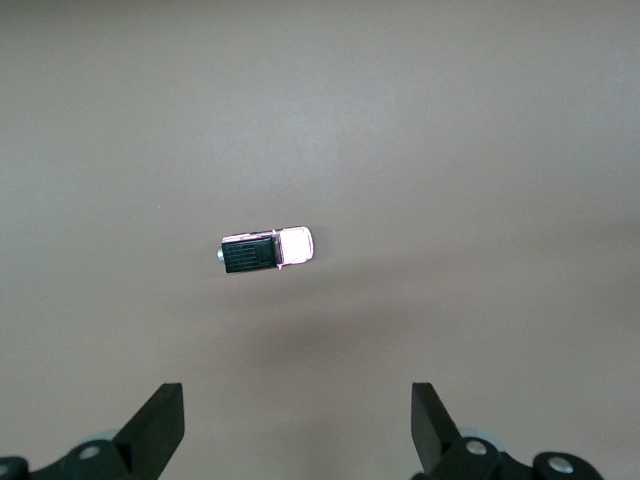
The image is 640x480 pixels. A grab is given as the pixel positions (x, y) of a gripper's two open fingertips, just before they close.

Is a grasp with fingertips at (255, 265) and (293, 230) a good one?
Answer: No

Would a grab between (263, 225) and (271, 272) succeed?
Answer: Yes

